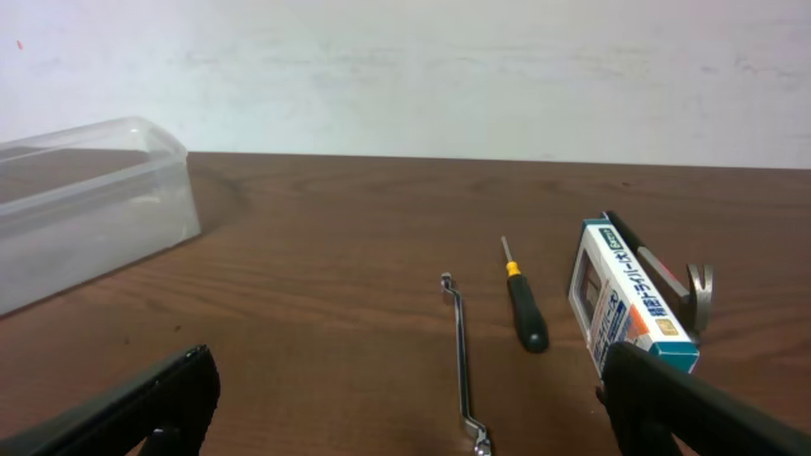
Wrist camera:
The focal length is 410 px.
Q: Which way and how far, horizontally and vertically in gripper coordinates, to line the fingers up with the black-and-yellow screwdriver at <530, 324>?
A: right: 0.094 m and down: 0.121 m
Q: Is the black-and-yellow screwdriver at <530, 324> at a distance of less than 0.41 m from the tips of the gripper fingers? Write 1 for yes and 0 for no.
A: 1
